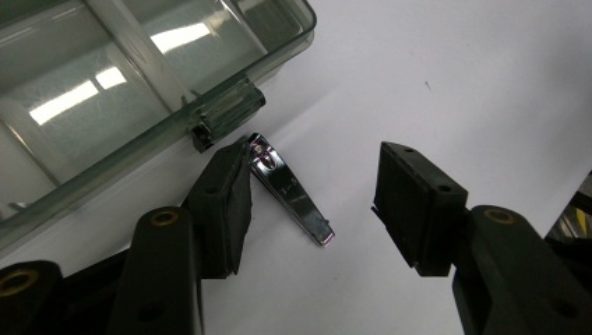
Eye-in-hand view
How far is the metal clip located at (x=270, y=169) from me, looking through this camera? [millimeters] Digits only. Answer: 120
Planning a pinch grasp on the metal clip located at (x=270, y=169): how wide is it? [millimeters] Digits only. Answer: 11
